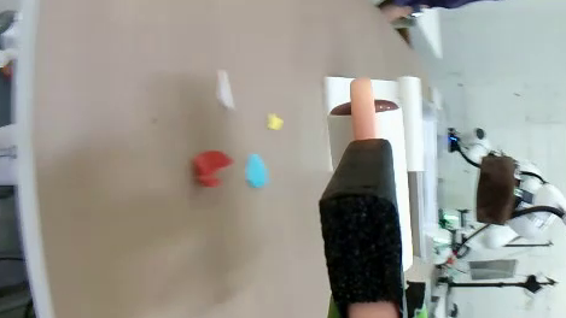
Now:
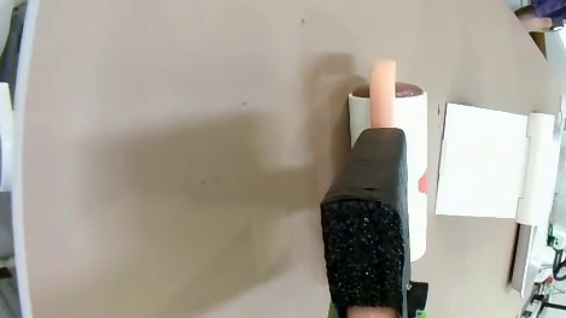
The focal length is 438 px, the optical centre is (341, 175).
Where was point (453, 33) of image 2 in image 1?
[325, 18]
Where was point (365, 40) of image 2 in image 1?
[258, 19]
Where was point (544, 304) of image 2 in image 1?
[451, 284]
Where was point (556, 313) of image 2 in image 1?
[464, 291]
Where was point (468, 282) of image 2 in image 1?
hidden
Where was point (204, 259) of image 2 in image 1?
[160, 184]
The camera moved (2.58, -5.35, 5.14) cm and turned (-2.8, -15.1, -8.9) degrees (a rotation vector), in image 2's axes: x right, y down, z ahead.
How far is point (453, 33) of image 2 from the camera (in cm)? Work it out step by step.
Same point in image 1: (325, 18)
Lens distortion: too large to triangulate
Depth by eye ≈ 38.9 cm
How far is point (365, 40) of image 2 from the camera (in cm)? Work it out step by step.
Same point in image 1: (258, 19)
Lens distortion: too large to triangulate
Depth by eye ≈ 26.7 cm
